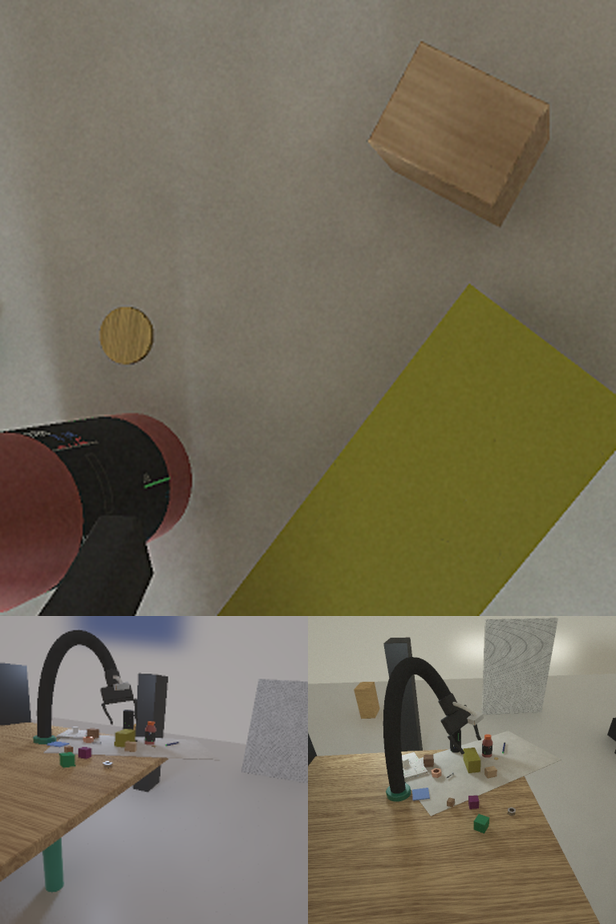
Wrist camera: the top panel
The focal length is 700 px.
On which side, left or right, of the fingers is the bottle?

Left.

How far laterally do the gripper fingers have to travel to be aligned with the coin in centimetres?

10 cm left.

Along the approach axis only, how far from the fingertips to the coin in centimetres?

Around 12 cm.

